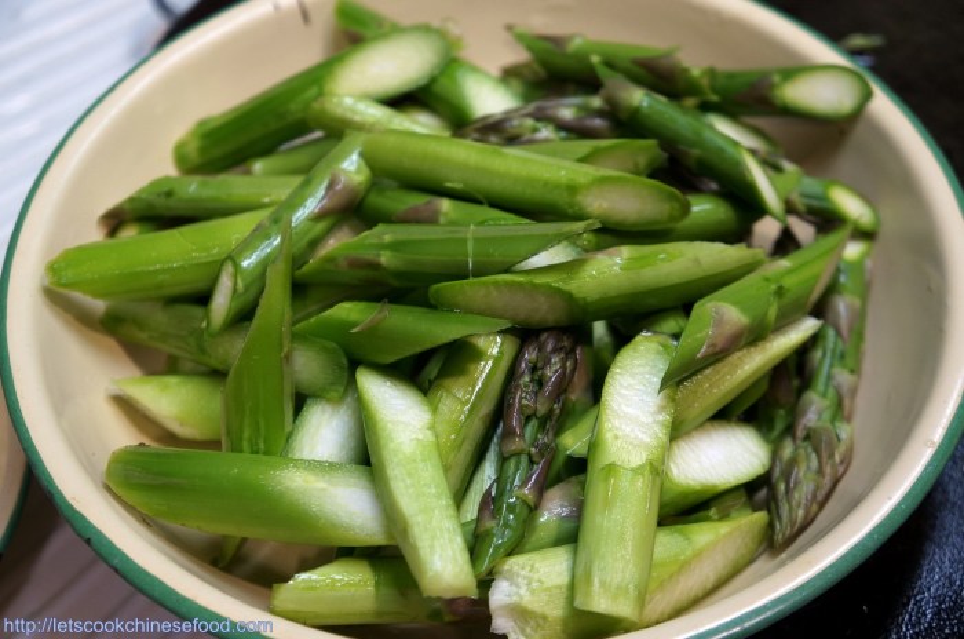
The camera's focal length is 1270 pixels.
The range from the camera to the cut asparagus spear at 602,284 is 222 mm.
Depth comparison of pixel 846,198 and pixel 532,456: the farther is pixel 846,198.
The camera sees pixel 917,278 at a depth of 243 mm.
